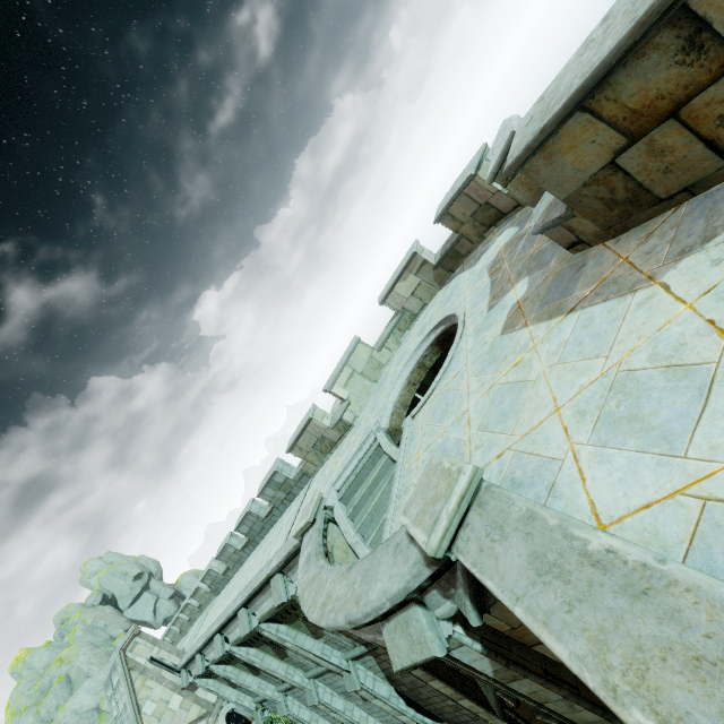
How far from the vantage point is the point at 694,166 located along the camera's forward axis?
3027mm

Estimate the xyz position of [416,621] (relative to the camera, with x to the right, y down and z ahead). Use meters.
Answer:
(0.62, 2.92, 4.07)

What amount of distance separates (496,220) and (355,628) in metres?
9.04

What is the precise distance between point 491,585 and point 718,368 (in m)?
2.07

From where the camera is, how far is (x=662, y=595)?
1689mm

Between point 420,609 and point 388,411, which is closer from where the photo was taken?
point 420,609

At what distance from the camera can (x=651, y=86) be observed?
2707 mm

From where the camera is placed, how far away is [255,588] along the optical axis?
11844mm

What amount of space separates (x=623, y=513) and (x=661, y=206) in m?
2.98

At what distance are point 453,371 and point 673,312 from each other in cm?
380

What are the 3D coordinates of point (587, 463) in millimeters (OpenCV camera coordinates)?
(1680, 754, 2695)

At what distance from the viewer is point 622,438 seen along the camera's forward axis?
8.34ft

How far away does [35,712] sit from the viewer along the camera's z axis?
2798 centimetres

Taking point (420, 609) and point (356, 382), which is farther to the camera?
point (356, 382)

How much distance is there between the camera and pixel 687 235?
3.06m

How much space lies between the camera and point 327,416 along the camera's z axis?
12.8 metres

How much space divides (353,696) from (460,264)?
17.9 metres

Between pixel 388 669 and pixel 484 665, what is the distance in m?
11.2

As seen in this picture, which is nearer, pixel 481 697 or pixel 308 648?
pixel 481 697

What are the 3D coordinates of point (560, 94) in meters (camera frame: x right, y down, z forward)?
(1.75, -2.36, 3.19)

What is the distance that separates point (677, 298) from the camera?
2789 mm

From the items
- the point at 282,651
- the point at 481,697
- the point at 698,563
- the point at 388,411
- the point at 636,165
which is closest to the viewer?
the point at 698,563

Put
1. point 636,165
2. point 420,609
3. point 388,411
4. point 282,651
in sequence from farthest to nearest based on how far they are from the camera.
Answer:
point 282,651, point 388,411, point 420,609, point 636,165
